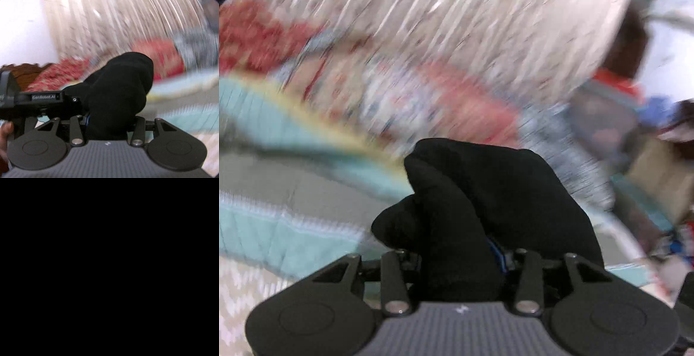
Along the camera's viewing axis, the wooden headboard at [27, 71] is 0.856 meters out.
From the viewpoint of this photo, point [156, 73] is 0.437 meters away.
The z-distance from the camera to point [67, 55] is 1.360 meters.
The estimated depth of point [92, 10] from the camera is 0.960 meters.
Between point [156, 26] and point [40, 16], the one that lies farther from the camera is point [40, 16].
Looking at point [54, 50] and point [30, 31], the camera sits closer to point [30, 31].
